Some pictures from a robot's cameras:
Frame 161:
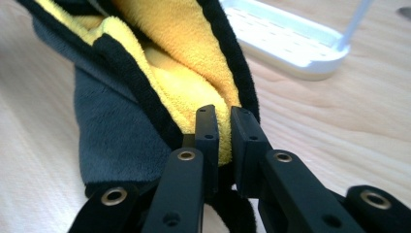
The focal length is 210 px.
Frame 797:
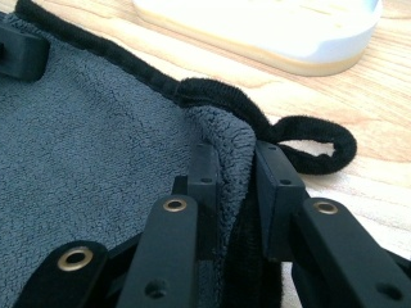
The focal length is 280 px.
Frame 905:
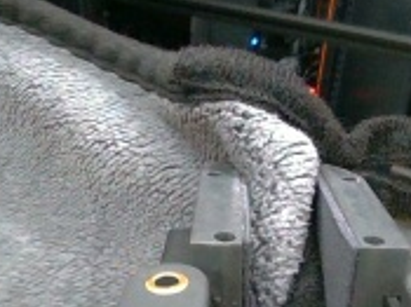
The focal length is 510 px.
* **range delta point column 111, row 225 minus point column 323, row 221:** 1.5 inches
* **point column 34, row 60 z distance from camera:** 6.1 inches
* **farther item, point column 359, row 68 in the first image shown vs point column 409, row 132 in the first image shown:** Point column 359, row 68 in the first image shown
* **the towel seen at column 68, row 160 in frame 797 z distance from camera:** 4.6 inches
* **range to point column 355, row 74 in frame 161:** 8.6 inches
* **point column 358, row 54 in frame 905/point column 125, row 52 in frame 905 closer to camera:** Point column 125, row 52 in frame 905
